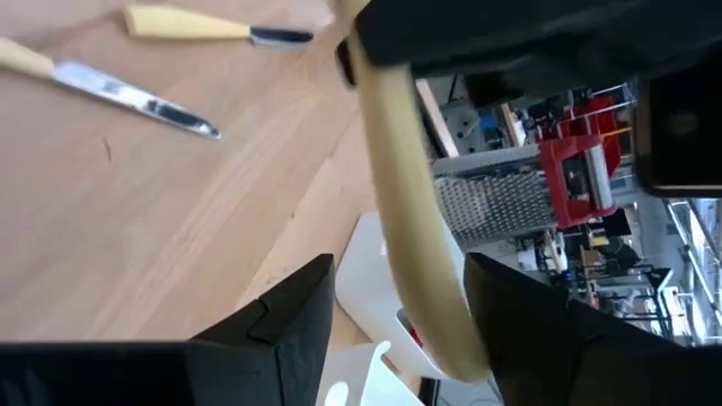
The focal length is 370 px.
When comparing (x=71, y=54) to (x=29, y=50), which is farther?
(x=71, y=54)

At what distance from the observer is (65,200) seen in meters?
0.19

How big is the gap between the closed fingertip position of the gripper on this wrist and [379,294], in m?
0.24

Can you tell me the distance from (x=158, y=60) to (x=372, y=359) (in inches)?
10.24

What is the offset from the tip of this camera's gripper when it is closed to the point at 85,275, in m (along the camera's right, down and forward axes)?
(-0.159, 0.019, 0.084)

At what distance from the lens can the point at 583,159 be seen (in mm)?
464

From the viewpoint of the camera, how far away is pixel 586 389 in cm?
5.6

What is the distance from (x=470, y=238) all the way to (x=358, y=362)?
358mm

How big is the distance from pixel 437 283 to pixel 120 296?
7.83 inches

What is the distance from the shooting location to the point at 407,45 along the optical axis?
3.11 inches

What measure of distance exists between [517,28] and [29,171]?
0.746 feet

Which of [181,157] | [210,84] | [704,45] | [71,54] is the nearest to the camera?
[704,45]

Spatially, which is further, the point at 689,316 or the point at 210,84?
the point at 689,316

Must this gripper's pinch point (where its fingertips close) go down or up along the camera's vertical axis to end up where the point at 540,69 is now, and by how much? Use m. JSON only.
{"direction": "up", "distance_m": 0.060}

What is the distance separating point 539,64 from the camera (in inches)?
4.22

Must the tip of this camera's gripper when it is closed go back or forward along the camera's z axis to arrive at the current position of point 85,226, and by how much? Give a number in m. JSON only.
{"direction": "forward", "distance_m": 0.088}

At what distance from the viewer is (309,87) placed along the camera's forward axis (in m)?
0.40

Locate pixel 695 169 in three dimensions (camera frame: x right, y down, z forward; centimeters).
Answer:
(10.7, -1.2, 11.5)

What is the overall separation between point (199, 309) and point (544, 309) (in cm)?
23.3

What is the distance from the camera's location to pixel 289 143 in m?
0.35

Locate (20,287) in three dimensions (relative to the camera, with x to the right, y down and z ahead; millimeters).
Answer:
(-162, 38, 171)

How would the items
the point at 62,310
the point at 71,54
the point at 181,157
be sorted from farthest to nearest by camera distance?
the point at 181,157 → the point at 71,54 → the point at 62,310

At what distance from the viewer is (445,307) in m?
0.09

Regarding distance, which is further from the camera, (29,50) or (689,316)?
(689,316)

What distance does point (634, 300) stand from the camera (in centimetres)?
329.5

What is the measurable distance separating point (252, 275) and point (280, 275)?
3.1cm

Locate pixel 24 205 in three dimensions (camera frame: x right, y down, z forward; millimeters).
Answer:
(-166, 0, 177)
